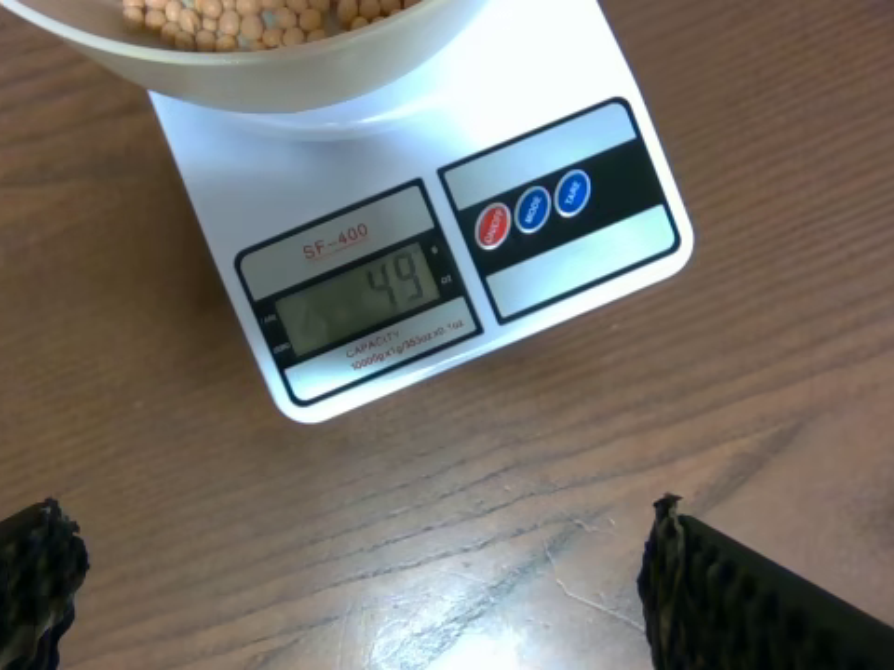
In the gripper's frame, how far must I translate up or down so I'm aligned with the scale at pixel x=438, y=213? up 2.1cm
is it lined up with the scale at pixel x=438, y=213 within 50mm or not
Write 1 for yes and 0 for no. 1
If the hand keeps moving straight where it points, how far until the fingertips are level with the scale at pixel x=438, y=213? approx. 12.5cm
